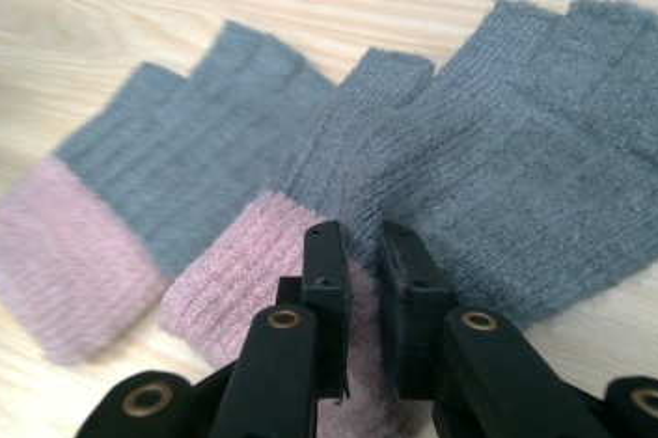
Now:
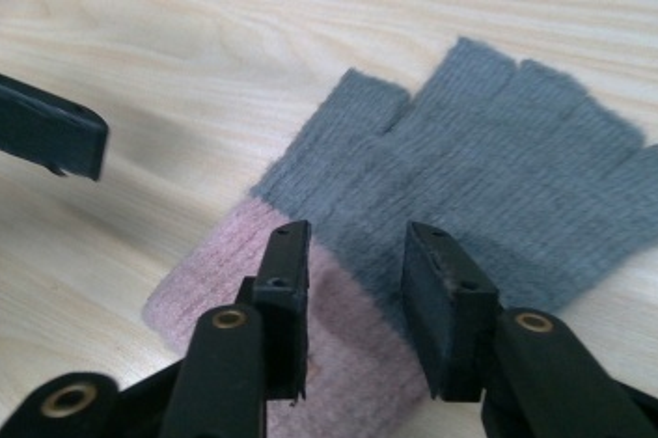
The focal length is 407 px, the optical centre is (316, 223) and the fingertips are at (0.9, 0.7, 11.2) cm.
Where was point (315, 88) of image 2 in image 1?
[127, 57]
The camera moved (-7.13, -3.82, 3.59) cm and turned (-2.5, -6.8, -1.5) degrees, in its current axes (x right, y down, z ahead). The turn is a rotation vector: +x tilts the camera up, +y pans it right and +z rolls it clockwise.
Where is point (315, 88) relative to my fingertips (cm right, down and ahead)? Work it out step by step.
Same point in image 1: (127, 57)
Lens distortion: small
With the camera's turn undone = (127, 57) rotated by (2.5, 6.8, 1.5) degrees = (184, 40)
Parallax in x = 184 − 315 = -131 px
Pixels from centre = 184 − 316 = -132 px
Depth = (focal length × move right − pixels from centre × move ahead) / parallax = (407 × (-7.13) − (-132) × 3.59) / (-131) = (-2901.91 − (-473.88)) / (-131) = -2428.03 / (-131) = 18.5 cm
Right of the camera = (x − centre x) × depth / focal length = (315 − 316) × 18.5 / 407 = 0.0 cm
Down from the camera = (y − centre y) × depth / focal length = (88 − 223) × 18.5 / 407 = -6.1 cm
Offset = (right, down, depth) − fingertips = (0.0, -6.1, 18.5) − (0.9, 0.7, 11.2) = (-0.9, -6.8, 7.3) cm
Would closing now pinch that exact spot? no
